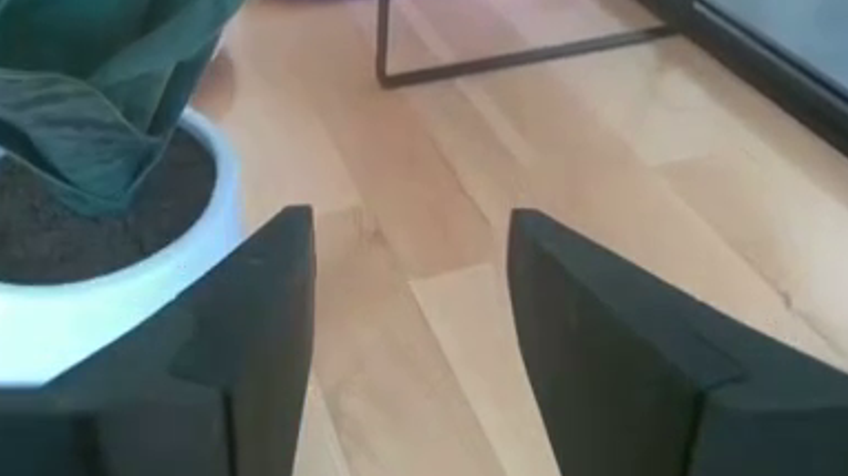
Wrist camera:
Question: how far do my fingers have to go to hit the plant, each way
Report lengths in inches. Count right and down and forward as positive.
Answer: (-3.2, -1.0, +2.3)

Question: how far do my fingers have to go to hit the white pot near (29, 328), each way
Report lengths in inches. Positive means right and down and forward.
Answer: (-4.0, +2.6, +2.8)

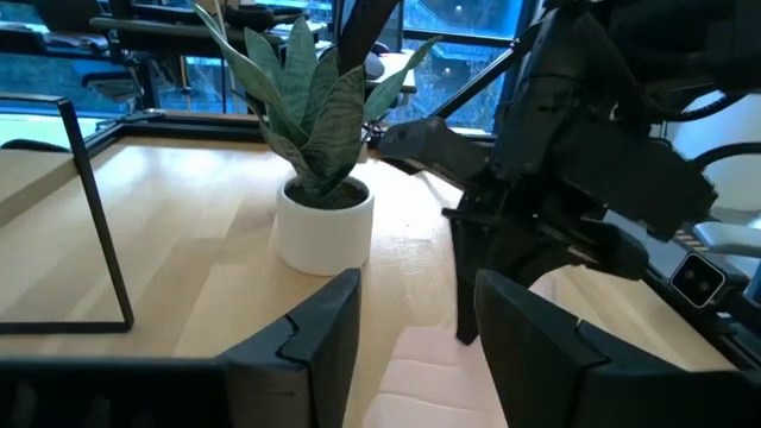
Question: how far do my fingers have to go to hit the pink slide, each way
Report lengths in inches. Use signs: + is right and down and forward.
Answer: (+1.1, +6.5, +5.0)

Question: how far do my fingers have to go to hit the plant, each way
Report lengths in inches. Use signs: + is right and down and forward.
Answer: (-2.1, -1.4, +7.6)

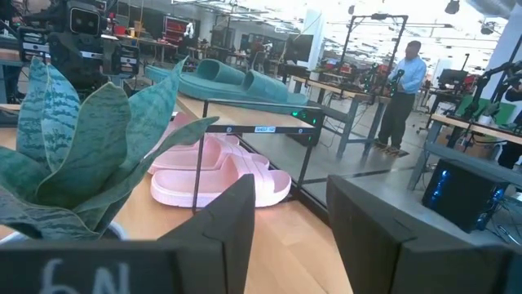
Question: how far do my fingers have to go to hit the pot near (115, 233), each way
Report lengths in inches. Positive means right and down and forward.
Answer: (-5.5, +3.9, +3.8)

